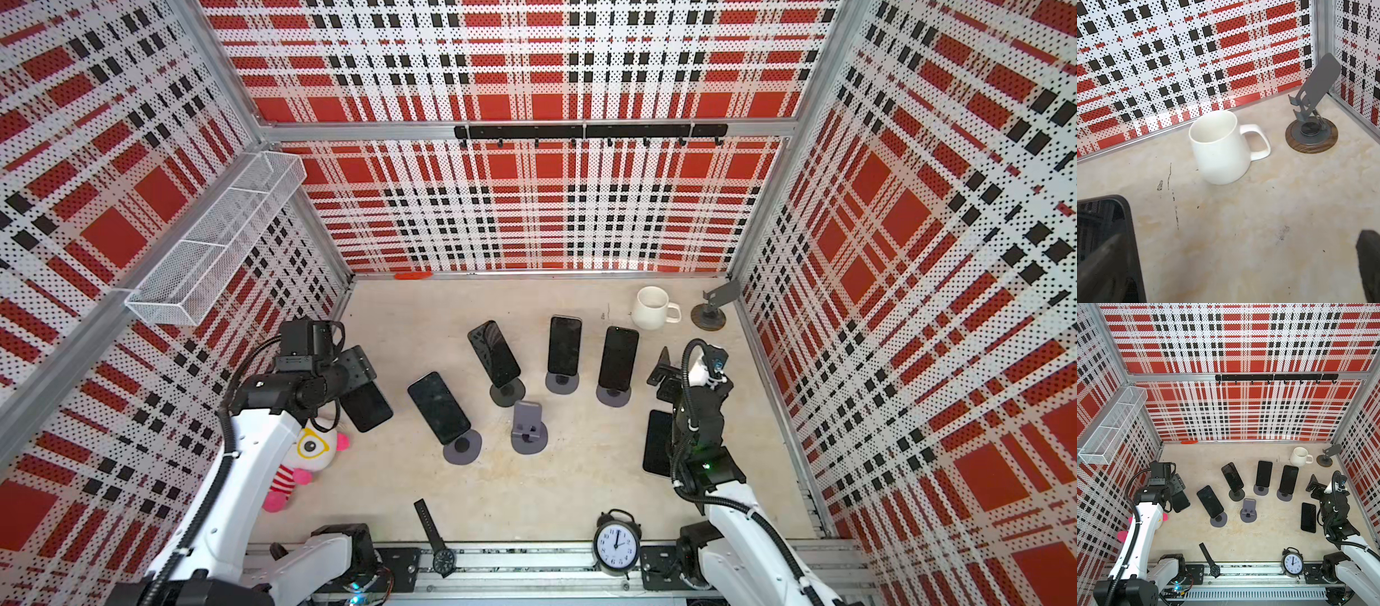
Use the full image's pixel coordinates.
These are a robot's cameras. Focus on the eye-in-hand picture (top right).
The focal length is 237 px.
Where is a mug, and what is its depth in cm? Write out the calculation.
Position in the image: (1218, 149)
Edges: (1210, 112), (1244, 174)
Apparent size = √((1244 − 1210)² + (174 − 112)²) = 71 px
Real size ≈ 11.3 cm
Depth = focal length × real size / apparent size = 237 × 11.3 / 71 = 37.7 cm
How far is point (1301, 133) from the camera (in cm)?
43.5
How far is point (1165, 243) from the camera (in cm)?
33.6
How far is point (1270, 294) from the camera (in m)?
0.261
